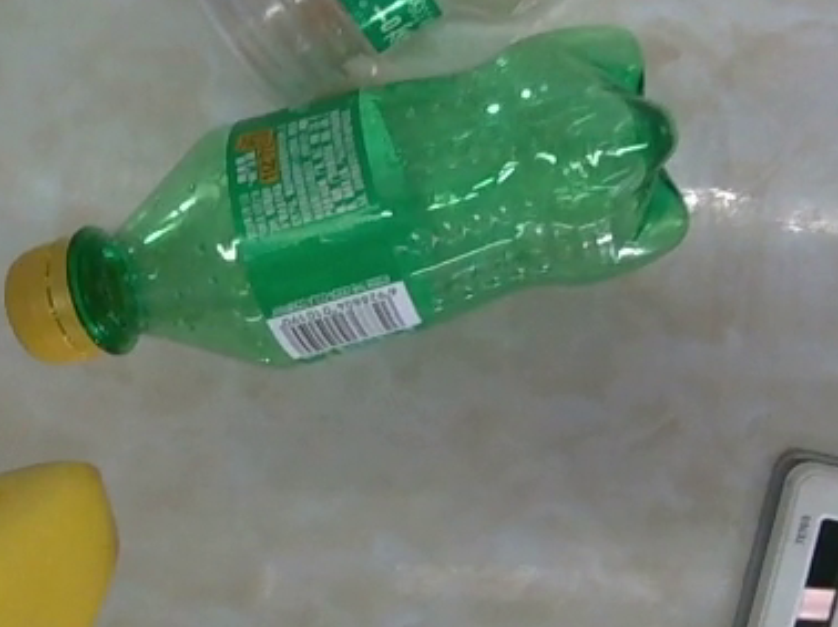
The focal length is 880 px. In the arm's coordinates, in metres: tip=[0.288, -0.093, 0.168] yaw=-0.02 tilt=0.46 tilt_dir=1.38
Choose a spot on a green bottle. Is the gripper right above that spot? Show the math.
Green bottle: at (340, 222)
Going straight down, the gripper lands at: (499, 313)
Offset right in the image ≈ -0.037 m
Offset up in the image ≈ 0.028 m
Image right, in the arm's axes = (cos(yaw), sin(yaw)) = (cos(-0.02), sin(-0.02)) = (1.000, -0.020)
Image up, in the arm's axes = (-sin(yaw), cos(yaw)) = (0.020, 1.000)
Move = offset right * image right + offset up * image up = -0.037 * (1.000, -0.020) + 0.028 * (0.020, 1.000) = (-0.036, 0.029) m
New position = tip + move = (0.288, -0.093) + (-0.036, 0.029) = (0.252, -0.064) m
Distance to move = sqrt((-0.036)^2 + 0.029^2) = 0.046 m
Lined up (within 0.02 m)? 0.046 >= 0.02, so no
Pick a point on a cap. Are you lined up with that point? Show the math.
Cap: at (49, 331)
Going straight down, the gripper lands at: (499, 313)
Offset right in the image ≈ -0.106 m
Offset up in the image ≈ 0.002 m
Image right, in the arm's axes = (cos(yaw), sin(yaw)) = (cos(-0.02), sin(-0.02)) = (1.000, -0.020)
Image up, in the arm's axes = (-sin(yaw), cos(yaw)) = (0.020, 1.000)
Move = offset right * image right + offset up * image up = -0.106 * (1.000, -0.020) + 0.002 * (0.020, 1.000) = (-0.106, 0.004) m
New position = tip + move = (0.288, -0.093) + (-0.106, 0.004) = (0.182, -0.089) m
Distance to move = sqrt((-0.106)^2 + 0.004^2) = 0.106 m
Lined up (within 0.02 m)? 0.106 >= 0.02, so no
